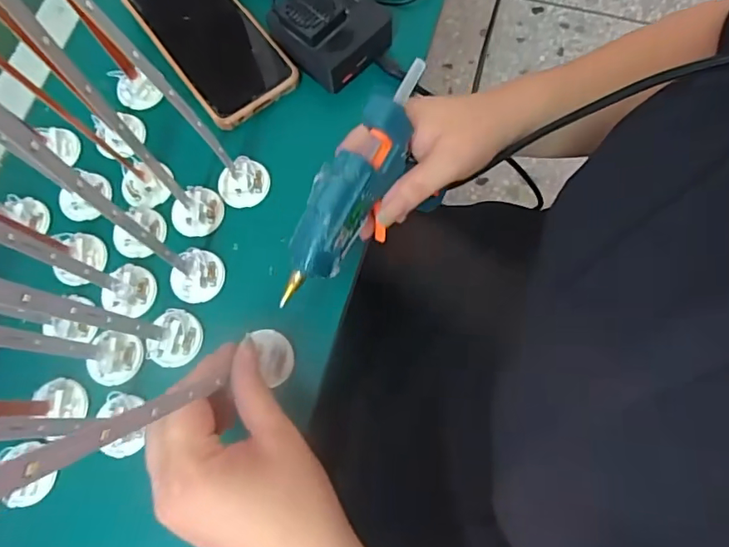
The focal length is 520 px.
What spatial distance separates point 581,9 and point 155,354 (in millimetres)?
1347

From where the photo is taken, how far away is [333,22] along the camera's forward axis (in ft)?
1.280

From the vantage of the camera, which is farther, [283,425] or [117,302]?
[117,302]

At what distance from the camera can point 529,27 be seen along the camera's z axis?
126.0 cm

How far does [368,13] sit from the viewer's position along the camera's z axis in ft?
1.319

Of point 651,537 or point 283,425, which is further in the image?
point 283,425

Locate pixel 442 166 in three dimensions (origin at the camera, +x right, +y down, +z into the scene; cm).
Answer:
(4.8, -6.8, 32.4)

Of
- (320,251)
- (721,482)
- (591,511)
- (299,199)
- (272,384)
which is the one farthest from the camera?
(299,199)

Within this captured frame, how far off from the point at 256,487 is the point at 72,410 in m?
0.185

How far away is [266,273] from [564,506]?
258 millimetres

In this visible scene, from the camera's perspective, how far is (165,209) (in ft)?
1.302

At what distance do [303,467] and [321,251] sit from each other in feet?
0.380

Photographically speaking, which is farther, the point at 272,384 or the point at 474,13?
the point at 474,13

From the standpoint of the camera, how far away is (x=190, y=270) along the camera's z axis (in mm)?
365

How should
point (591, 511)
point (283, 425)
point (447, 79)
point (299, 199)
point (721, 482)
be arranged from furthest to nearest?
point (447, 79)
point (299, 199)
point (283, 425)
point (591, 511)
point (721, 482)

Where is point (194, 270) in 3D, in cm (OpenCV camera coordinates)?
(-12.0, -0.3, 36.8)

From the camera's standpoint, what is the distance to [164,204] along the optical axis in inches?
15.62

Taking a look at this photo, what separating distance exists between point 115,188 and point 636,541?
40.0 cm

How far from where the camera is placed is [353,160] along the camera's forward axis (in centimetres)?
29.7

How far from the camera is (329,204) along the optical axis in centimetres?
29.3

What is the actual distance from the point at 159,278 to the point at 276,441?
18.1 cm

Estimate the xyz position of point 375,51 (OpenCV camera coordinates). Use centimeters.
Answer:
(0.8, -17.9, 41.1)

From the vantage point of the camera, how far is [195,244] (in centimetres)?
39.3
